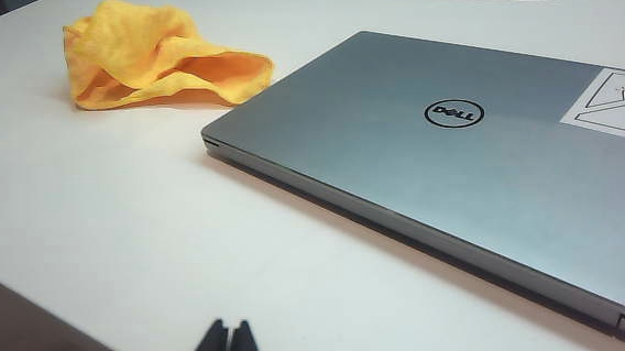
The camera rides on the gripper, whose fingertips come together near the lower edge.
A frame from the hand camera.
### How far back from the lens is the laptop at (449, 160) in millimetres?
319 millimeters

### You're trying to reach the laptop at (449, 160). Move left or right?
right

